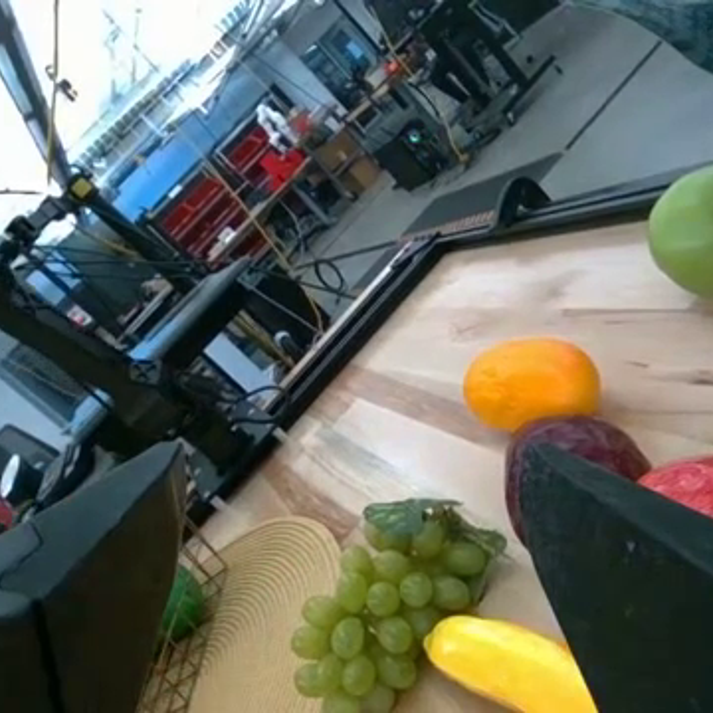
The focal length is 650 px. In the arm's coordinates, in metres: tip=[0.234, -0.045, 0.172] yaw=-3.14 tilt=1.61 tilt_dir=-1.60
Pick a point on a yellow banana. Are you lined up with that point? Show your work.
Yellow banana: at (515, 666)
Where the gripper would land if lowered vertically: below the picture
Offset right in the picture: about -0.043 m
Offset up in the picture: about 0.106 m
Picture right, in the arm's axes = (cos(yaw), sin(yaw)) = (cos(-3.14), sin(-3.14)) = (-1.000, -0.002)
Picture up, in the arm's axes = (-sin(yaw), cos(yaw)) = (0.002, -1.000)
Move = offset right * picture right + offset up * picture up = -0.043 * (-1.000, -0.002) + 0.106 * (0.002, -1.000) = (0.043, -0.106) m
Goal = tip + move = (0.234, -0.045) + (0.043, -0.106) = (0.277, -0.151) m
Length of the move = sqrt(0.043^2 + (-0.106)^2) = 0.114 m
Lined up (within 0.02 m)? 0.114 >= 0.02, so no
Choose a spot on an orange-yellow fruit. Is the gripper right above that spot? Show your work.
Orange-yellow fruit: at (533, 379)
Where the gripper would land if lowered vertically: below the picture
Offset right in the picture: about 0.040 m
Offset up in the picture: about 0.251 m
Picture right, in the arm's axes = (cos(yaw), sin(yaw)) = (cos(-3.14), sin(-3.14)) = (-1.000, -0.002)
Picture up, in the arm's axes = (-sin(yaw), cos(yaw)) = (0.002, -1.000)
Move = offset right * picture right + offset up * picture up = 0.040 * (-1.000, -0.002) + 0.251 * (0.002, -1.000) = (-0.039, -0.251) m
Goal = tip + move = (0.234, -0.045) + (-0.039, -0.251) = (0.195, -0.296) m
Length of the move = sqrt((-0.039)^2 + (-0.251)^2) = 0.254 m
Lined up (within 0.02 m)? 0.254 >= 0.02, so no
